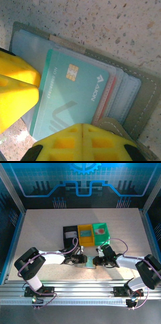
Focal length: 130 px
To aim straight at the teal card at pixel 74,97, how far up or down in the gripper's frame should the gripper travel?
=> Target offset 0.8 in up.
